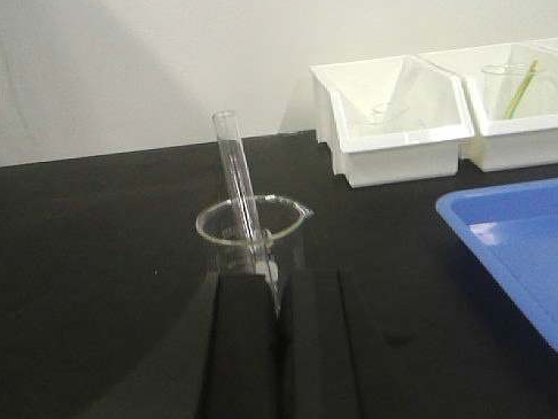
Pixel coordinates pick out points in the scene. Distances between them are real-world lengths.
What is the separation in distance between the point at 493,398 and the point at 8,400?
1.049ft

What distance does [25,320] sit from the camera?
0.489 m

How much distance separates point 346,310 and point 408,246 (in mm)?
450

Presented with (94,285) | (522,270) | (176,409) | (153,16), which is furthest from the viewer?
(153,16)

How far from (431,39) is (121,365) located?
68.7 centimetres

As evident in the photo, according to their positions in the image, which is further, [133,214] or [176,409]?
[133,214]

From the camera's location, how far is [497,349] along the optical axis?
0.400 meters

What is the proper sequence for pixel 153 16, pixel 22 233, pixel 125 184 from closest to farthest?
1. pixel 22 233
2. pixel 125 184
3. pixel 153 16

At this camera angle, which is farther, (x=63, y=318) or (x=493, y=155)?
(x=493, y=155)

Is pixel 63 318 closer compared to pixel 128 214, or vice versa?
pixel 63 318

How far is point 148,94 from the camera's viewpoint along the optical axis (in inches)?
34.31

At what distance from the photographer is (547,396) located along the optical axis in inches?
14.14

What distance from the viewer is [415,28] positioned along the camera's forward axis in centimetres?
86.5

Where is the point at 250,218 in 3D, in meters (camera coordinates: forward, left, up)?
(0.423, 0.021, -0.007)

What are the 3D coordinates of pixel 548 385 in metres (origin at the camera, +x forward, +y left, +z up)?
(0.367, -0.168, -0.109)

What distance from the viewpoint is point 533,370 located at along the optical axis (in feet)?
1.245

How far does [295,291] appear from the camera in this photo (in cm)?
10.5

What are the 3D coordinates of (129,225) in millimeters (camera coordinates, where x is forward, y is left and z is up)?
(641, 169, -18)

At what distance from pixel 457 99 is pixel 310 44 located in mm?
294

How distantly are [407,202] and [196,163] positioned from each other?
1.061 ft

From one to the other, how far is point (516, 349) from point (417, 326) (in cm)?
6.8

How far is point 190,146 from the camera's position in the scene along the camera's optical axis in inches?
34.98

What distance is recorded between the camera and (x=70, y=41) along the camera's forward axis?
830 mm
